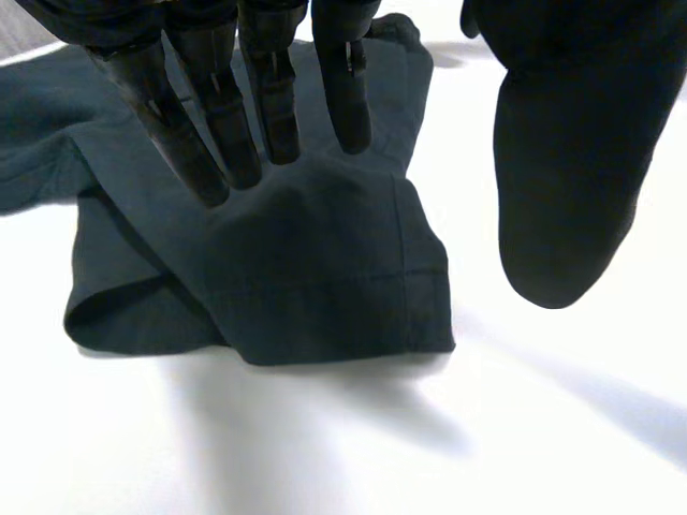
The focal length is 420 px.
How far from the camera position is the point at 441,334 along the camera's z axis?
0.203 m
